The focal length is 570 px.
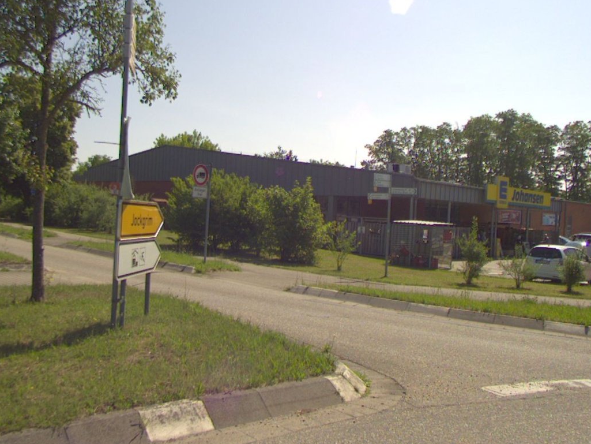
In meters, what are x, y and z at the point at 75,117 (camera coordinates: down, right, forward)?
(-8.30, -18.21, 46.08)

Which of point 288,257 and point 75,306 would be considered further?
point 288,257

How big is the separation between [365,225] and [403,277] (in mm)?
13449

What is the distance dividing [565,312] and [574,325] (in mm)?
602

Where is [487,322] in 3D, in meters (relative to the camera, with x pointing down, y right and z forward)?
(1.64, 3.23, 10.03)

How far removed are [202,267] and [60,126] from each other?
112 feet

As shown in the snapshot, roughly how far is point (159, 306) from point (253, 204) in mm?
15853

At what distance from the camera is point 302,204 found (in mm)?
22368

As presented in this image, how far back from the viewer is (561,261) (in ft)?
73.8

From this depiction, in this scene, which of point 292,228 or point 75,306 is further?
point 292,228

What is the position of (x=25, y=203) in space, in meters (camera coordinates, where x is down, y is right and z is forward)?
(-1.38, -21.03, 42.97)

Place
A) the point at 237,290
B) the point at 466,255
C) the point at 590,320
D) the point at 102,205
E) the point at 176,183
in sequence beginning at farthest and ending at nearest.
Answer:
the point at 102,205 → the point at 176,183 → the point at 466,255 → the point at 237,290 → the point at 590,320

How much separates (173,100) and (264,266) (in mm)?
11332

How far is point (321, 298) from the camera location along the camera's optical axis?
11.4m

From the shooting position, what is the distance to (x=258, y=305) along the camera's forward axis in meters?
9.72

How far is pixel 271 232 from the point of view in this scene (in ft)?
72.4

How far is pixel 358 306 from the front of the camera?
10488 millimetres

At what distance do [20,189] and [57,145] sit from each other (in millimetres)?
4933

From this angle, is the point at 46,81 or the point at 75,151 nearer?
the point at 46,81

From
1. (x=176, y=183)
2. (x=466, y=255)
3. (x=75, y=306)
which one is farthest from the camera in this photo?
(x=176, y=183)

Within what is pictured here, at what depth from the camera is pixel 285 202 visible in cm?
2202

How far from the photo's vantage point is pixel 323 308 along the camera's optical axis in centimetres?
1000

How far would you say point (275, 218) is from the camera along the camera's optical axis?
22.4 m
